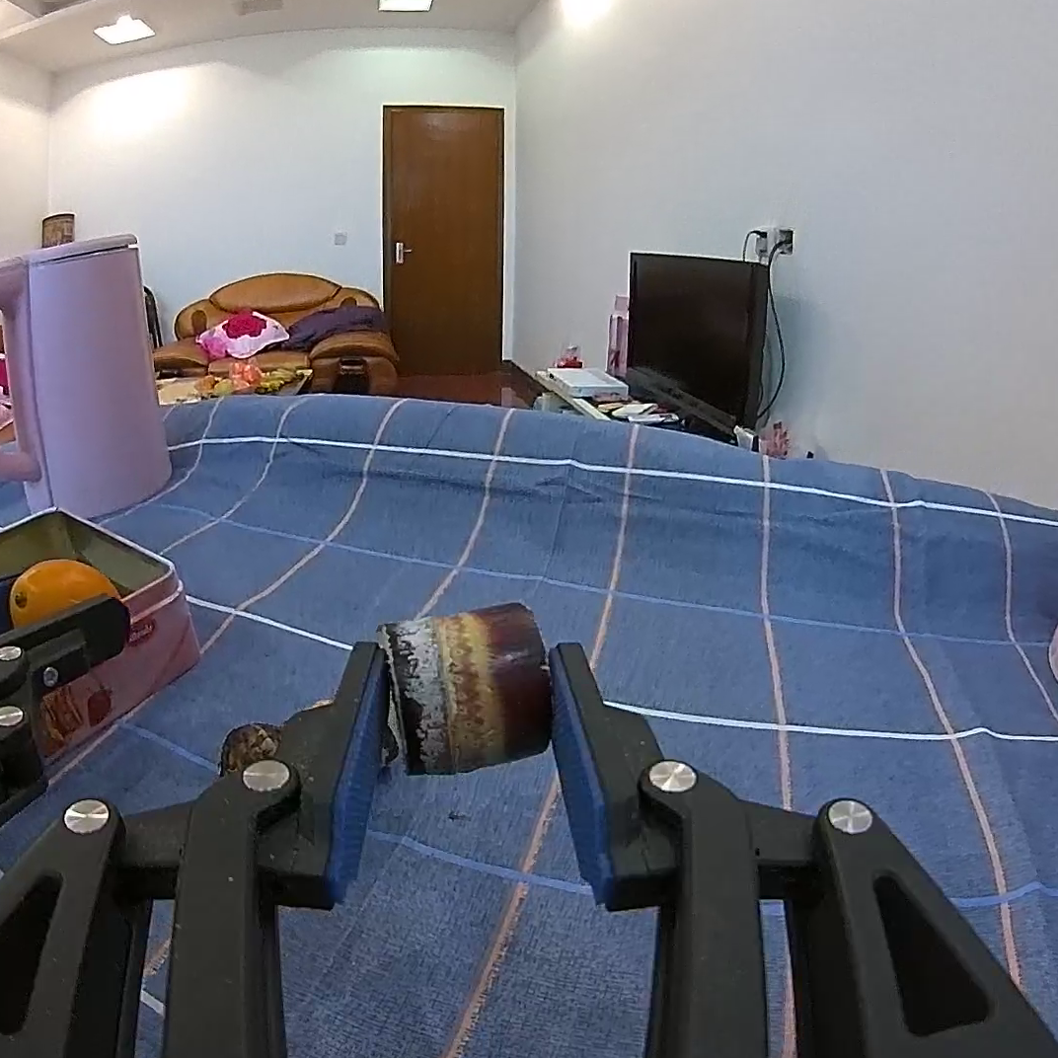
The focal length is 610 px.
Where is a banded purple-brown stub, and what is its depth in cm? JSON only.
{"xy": [474, 698], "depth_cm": 10.8}
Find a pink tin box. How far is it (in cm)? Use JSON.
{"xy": [161, 649], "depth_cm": 24.3}
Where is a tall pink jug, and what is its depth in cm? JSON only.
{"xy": [90, 453], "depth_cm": 40.5}
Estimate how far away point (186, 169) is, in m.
3.53
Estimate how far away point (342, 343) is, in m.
3.27
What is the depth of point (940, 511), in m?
0.30
